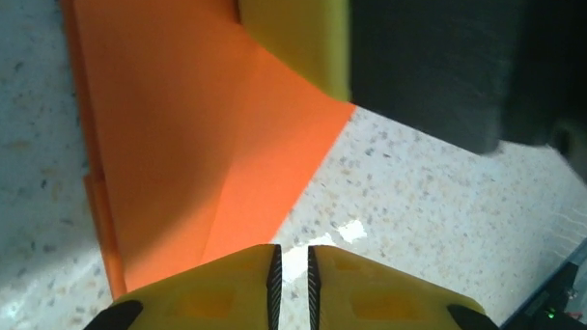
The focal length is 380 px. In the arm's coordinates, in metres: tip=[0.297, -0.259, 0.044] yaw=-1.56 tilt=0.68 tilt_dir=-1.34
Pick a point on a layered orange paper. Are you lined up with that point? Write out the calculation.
Layered orange paper: at (209, 138)
Going straight down, the gripper lands at: (228, 204)
Gap right in the image ≈ -0.005 m
Gap up in the image ≈ 0.023 m
Image right, in the arm's axes = (cos(yaw), sin(yaw)) = (cos(-1.56), sin(-1.56)) = (0.011, -1.000)
Image up, in the arm's axes = (-sin(yaw), cos(yaw)) = (1.000, 0.011)
Move = gap right · image right + gap up · image up = -0.005 · (0.011, -1.000) + 0.023 · (1.000, 0.011) = (0.023, 0.005) m
Goal = tip + move = (0.297, -0.259) + (0.023, 0.005) = (0.320, -0.254) m
Distance to move = √(0.023² + 0.005²) = 0.024 m
Lined up (within 0.02 m)? 0.024 ≥ 0.02, so no
